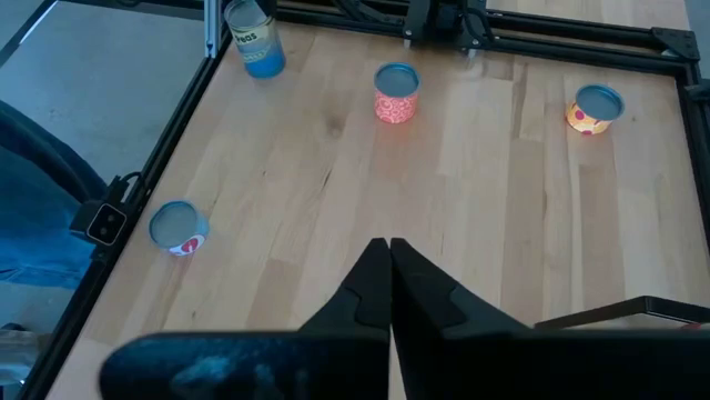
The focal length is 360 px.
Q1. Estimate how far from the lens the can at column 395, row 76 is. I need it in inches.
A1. roughly 19.7 in

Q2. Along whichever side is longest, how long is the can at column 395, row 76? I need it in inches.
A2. roughly 3.3 in

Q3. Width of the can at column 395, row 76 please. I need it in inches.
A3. roughly 2.3 in

